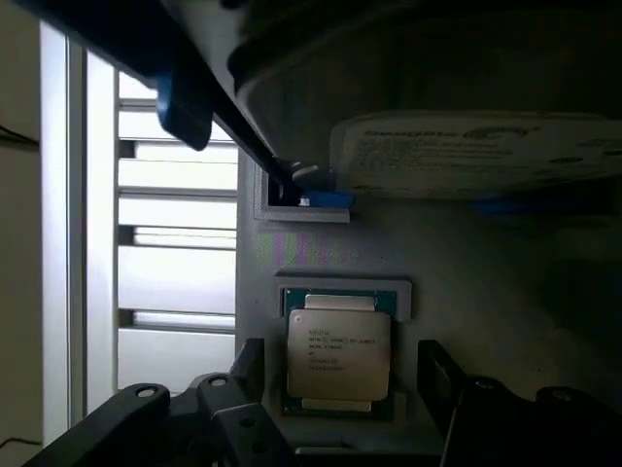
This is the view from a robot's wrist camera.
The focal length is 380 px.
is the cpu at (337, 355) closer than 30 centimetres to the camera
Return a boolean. True
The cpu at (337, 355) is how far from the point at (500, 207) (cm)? 8.7
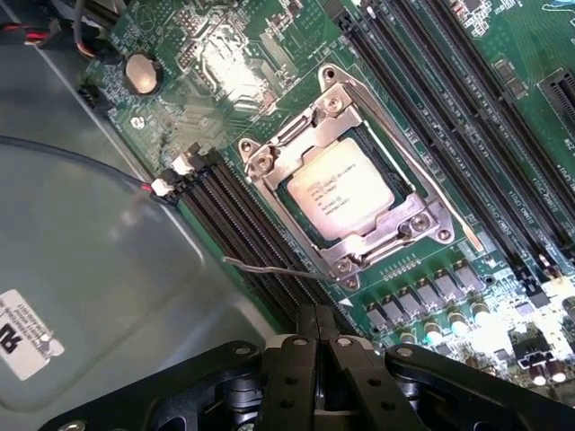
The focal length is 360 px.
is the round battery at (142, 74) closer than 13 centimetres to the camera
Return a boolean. False
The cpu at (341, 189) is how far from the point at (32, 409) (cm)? 14.8
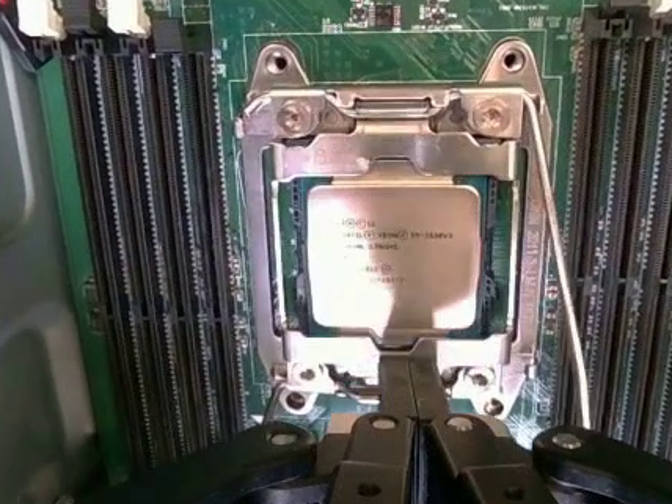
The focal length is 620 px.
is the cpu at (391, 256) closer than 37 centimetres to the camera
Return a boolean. True
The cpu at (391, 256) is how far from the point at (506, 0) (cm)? 6.6
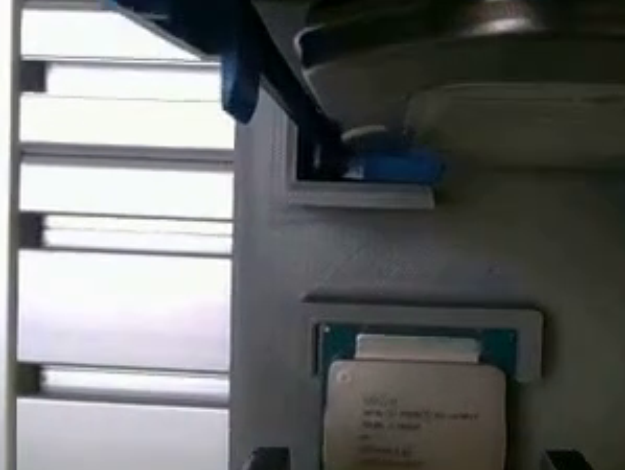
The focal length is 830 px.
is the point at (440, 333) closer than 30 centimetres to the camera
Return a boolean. True
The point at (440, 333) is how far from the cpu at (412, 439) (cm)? 2.5
